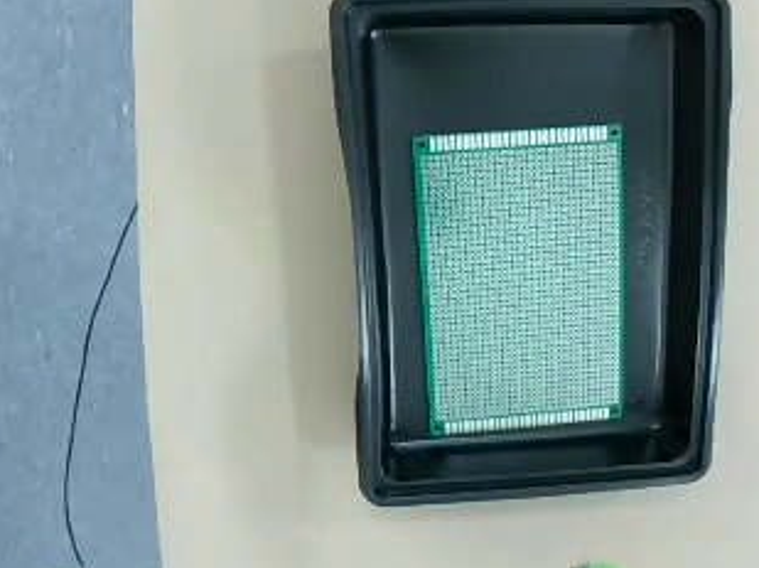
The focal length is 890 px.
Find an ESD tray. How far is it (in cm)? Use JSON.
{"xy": [529, 1], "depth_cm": 27.6}
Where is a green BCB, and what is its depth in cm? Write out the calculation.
Pixel: (524, 279)
Edges: (423, 286), (621, 275)
Size in pixels = √((621 - 423)² + (286 - 275)²) = 198 px
Actual size ≈ 7.8 cm
Distance = focal length · actual size / size in pixels = 890 · 7.8 / 198 = 35.1 cm
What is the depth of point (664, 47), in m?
0.303
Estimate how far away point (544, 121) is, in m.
0.314
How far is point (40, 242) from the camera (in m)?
1.236
